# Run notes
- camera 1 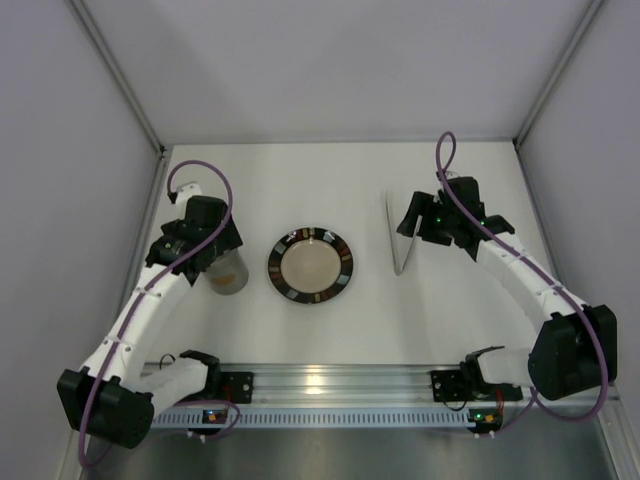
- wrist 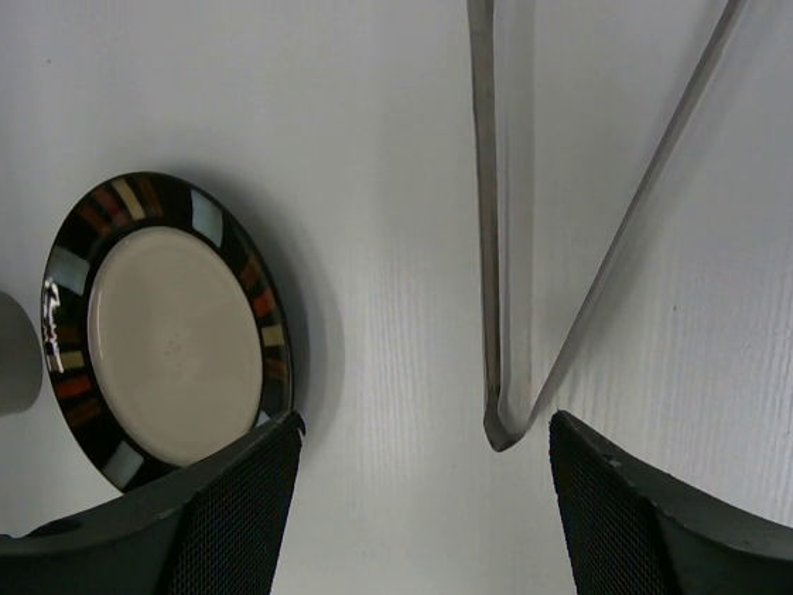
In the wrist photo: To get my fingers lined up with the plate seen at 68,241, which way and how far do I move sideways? Left: 24.2cm
